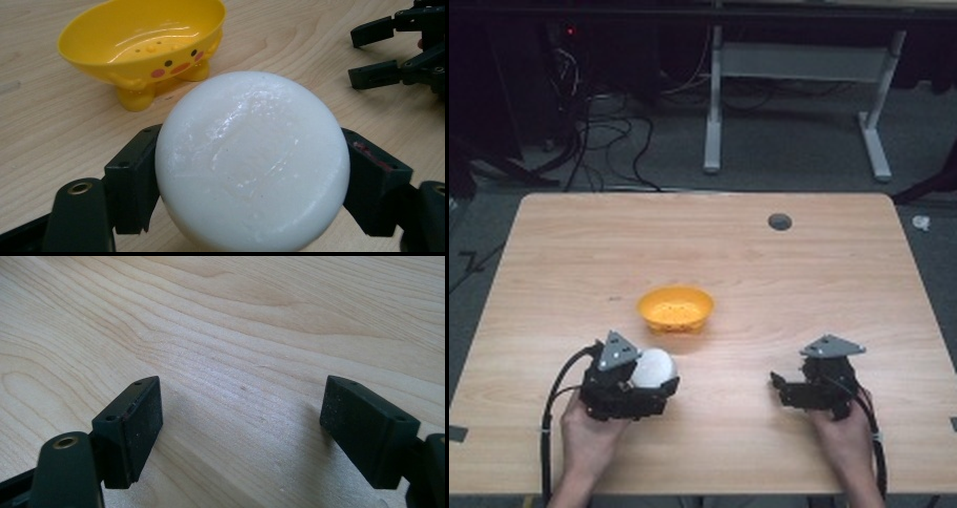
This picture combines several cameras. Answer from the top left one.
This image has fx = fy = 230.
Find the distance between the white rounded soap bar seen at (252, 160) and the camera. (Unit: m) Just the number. 0.070
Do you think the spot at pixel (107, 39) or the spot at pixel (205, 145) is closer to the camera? spot at pixel (205, 145)
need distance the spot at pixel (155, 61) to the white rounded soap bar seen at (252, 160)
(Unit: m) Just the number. 0.108
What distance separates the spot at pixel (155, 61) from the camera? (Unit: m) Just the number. 0.149
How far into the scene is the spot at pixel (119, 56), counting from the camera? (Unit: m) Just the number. 0.185
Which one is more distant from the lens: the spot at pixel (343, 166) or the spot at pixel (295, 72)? spot at pixel (295, 72)
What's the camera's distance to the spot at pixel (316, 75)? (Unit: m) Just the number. 0.239
